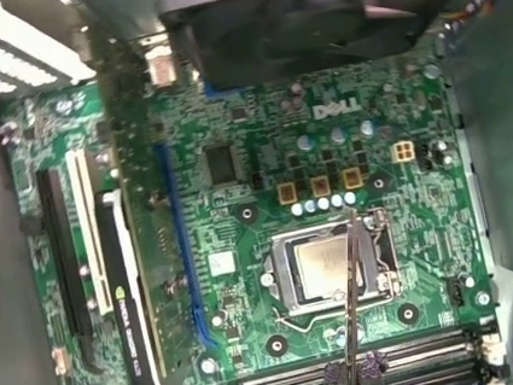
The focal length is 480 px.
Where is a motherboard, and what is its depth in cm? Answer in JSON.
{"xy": [186, 208], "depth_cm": 26.4}
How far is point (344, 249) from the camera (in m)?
0.262
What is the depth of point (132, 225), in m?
0.192
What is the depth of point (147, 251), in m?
0.202
